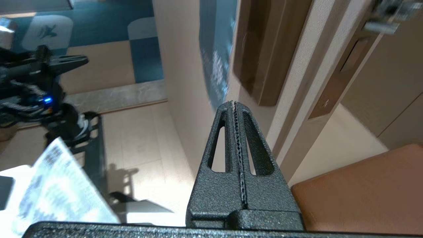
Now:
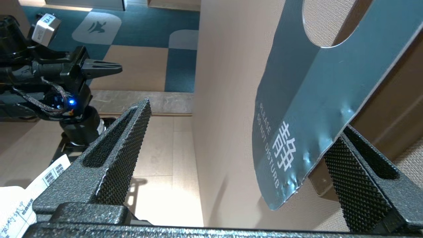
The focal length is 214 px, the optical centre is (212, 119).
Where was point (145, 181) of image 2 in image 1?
[137, 169]
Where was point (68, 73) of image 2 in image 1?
[37, 71]
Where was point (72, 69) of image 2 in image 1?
[40, 67]
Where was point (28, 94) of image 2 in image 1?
[2, 100]
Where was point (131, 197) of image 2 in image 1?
[127, 186]
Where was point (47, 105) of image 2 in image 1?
[25, 106]
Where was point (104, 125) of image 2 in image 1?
[84, 118]
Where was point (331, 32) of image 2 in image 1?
out of view
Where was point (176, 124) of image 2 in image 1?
[154, 112]
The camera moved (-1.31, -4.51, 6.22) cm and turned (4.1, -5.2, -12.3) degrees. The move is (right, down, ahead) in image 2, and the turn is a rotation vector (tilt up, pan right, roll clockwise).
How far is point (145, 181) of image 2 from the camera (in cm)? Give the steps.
In image 1: (137, 169)
Lens distortion: small
With the camera's turn undone = (137, 169) rotated by (-4.1, 5.2, 12.3) degrees = (147, 169)
Parallax in y = 169 - 181 = -12 px
Pixels from centre = 169 - 119 = 50 px
Depth = (focal length · move down - pixels from centre · move ahead) / parallax = (214 · (-4.51) - 50 · 6.22) / (-12) = (-965.14 - 311) / (-12) = -1276.14 / (-12) = 106.3 cm
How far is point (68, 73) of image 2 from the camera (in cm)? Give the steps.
In image 1: (37, 71)
Lens distortion: small
With the camera's turn undone = (37, 71) rotated by (-4.1, 5.2, 12.3) degrees = (81, 58)
Parallax in y = 58 - 73 = -15 px
Pixels from centre = 58 - 119 = -61 px
Depth = (focal length · move down - pixels from centre · move ahead) / parallax = (214 · (-4.51) - (-61) · 6.22) / (-15) = (-965.14 - (-379.42)) / (-15) = -585.72 / (-15) = 39.0 cm
